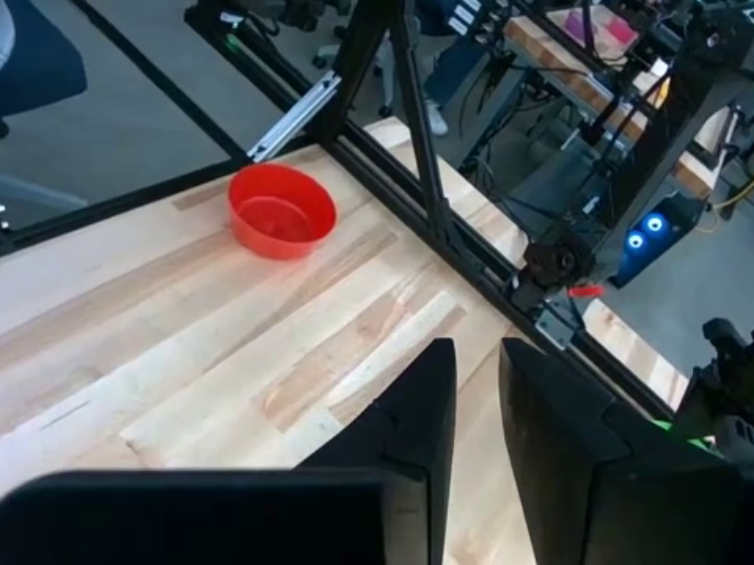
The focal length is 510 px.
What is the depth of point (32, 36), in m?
1.000
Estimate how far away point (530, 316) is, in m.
0.686
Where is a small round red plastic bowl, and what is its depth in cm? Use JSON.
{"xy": [278, 201], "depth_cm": 61.2}
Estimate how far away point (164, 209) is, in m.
0.539
